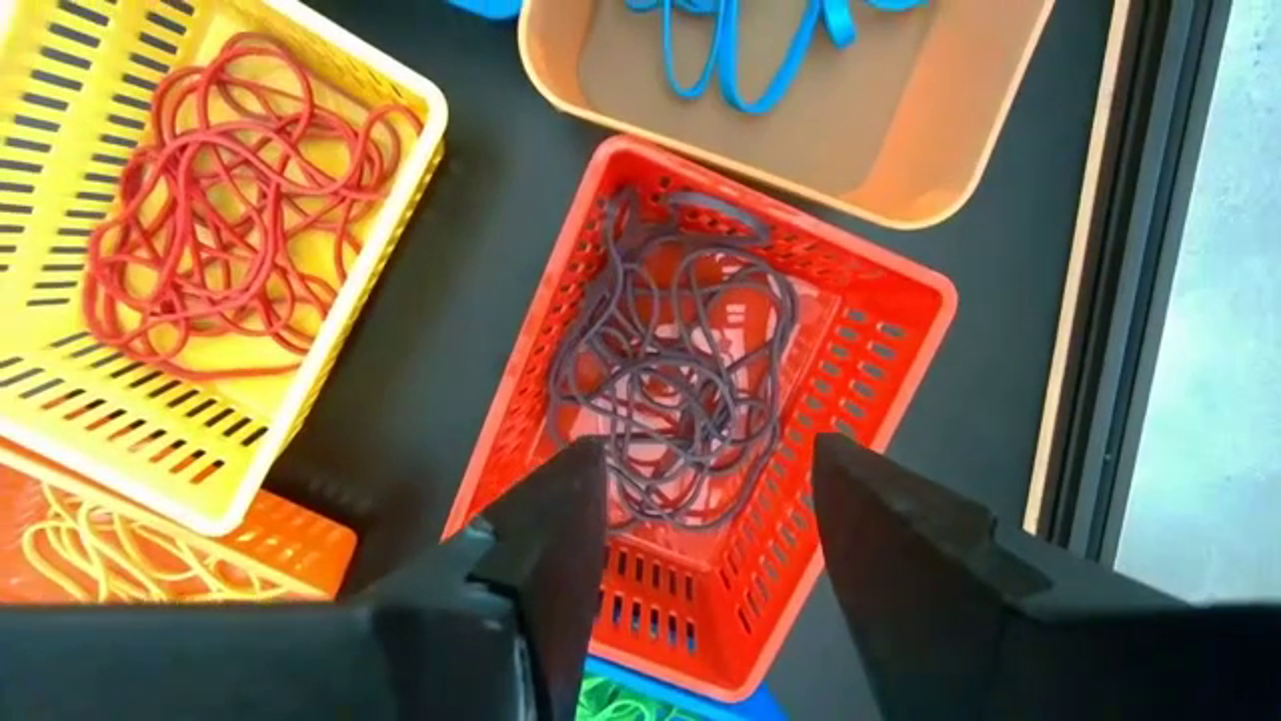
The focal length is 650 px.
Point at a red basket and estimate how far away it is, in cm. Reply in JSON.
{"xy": [879, 361], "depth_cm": 20.9}
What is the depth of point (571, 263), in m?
0.193
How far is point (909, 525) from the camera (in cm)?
7.3
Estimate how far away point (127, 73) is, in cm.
20.7
